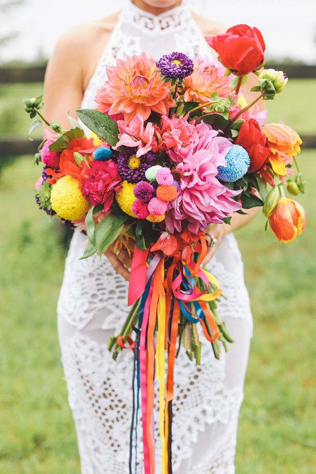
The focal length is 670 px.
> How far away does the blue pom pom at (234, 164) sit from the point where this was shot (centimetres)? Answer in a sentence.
The camera sees the blue pom pom at (234, 164) at a depth of 112.2 centimeters.
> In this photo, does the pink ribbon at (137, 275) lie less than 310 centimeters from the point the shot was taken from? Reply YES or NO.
YES.
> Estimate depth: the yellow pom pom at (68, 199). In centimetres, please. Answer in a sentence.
The depth of the yellow pom pom at (68, 199) is 114.6 centimeters.
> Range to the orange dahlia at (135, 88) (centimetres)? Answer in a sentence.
The distance from the camera to the orange dahlia at (135, 88) is 111.1 centimeters.
